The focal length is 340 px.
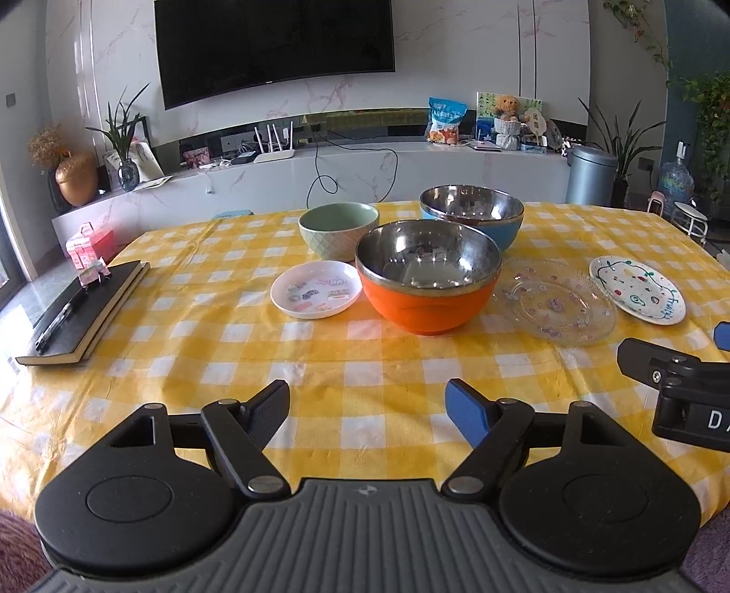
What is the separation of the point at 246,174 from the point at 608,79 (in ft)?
7.114

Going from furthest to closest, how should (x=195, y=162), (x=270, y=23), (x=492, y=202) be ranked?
(x=195, y=162)
(x=270, y=23)
(x=492, y=202)

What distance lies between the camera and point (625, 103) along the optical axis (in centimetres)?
137.8

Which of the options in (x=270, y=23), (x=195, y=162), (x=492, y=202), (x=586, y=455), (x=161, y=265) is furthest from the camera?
(x=195, y=162)

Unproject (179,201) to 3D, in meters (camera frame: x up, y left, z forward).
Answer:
(0.534, 0.968, 1.519)

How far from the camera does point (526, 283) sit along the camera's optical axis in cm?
35.0

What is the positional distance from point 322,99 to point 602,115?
1.636 metres

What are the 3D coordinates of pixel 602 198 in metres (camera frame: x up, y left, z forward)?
(0.520, -1.154, 1.316)

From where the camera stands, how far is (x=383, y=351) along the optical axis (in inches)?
11.31

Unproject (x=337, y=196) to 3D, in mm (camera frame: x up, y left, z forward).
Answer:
(511, 133, 1555)

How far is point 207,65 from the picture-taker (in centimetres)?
125.3

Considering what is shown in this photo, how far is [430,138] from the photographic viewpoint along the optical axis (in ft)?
5.201

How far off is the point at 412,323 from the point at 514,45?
1.874 metres

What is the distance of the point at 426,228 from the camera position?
32.6cm

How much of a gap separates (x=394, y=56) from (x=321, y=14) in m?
0.426

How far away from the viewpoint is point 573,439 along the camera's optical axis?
0.069 metres

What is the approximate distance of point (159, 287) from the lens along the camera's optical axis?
0.400m

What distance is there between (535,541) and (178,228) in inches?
27.29

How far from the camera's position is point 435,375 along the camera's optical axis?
261mm

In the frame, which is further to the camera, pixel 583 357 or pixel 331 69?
pixel 331 69

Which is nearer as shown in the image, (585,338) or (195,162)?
(585,338)

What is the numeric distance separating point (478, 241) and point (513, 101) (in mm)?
1632
